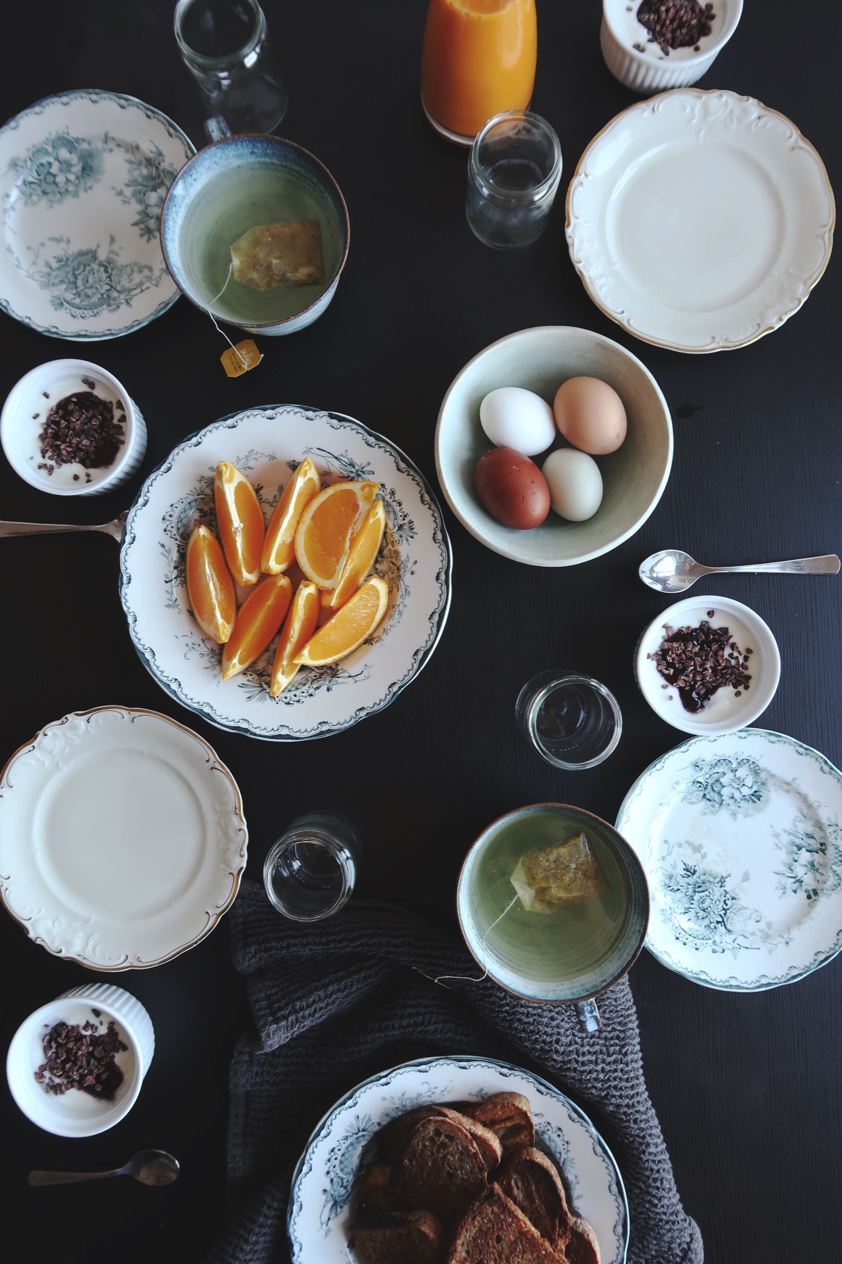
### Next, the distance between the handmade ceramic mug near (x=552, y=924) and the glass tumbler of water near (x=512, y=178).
About 495 millimeters

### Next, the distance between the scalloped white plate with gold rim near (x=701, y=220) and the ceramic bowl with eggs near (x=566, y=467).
About 199 millimeters

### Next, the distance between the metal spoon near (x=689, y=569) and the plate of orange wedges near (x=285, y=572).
About 271 millimeters

